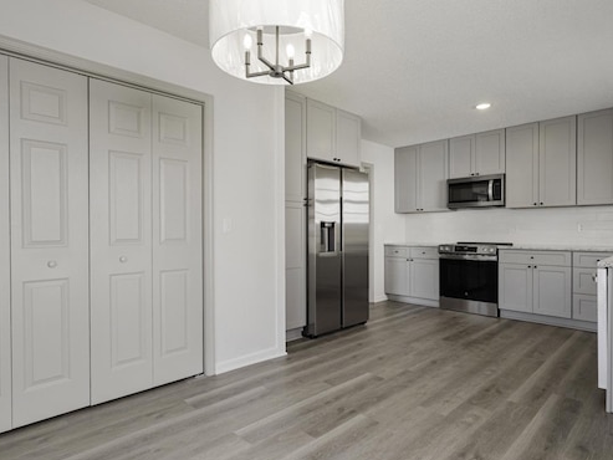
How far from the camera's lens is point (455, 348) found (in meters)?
3.51

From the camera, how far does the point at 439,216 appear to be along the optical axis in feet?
19.4

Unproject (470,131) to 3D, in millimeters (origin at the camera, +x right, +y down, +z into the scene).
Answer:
(2279, -1375, 5152)

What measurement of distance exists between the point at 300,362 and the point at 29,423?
1.85 meters

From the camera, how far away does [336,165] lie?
4237mm

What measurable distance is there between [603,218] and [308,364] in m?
3.99

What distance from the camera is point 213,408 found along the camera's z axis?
235cm

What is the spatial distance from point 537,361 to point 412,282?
2.42m

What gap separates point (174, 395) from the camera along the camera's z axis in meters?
2.53

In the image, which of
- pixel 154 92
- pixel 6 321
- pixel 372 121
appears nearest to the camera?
pixel 6 321

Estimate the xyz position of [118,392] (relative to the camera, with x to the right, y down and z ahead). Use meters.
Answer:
(-1.24, 1.07, 2.47)

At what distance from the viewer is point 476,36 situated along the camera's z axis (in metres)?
2.64

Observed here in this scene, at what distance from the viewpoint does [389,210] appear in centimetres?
603

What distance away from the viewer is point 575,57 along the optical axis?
9.67 ft

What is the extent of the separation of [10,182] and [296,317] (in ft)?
8.39

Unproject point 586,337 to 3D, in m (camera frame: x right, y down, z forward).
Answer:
(2.92, 1.12, 3.90)

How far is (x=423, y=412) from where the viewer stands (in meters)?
2.30

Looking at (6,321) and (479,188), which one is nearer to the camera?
(6,321)

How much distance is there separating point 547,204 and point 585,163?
59cm

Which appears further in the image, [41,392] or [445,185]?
[445,185]

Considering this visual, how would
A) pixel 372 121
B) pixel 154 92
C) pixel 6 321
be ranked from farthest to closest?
pixel 372 121, pixel 154 92, pixel 6 321

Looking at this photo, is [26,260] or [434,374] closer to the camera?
[26,260]

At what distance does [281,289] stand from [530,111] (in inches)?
139
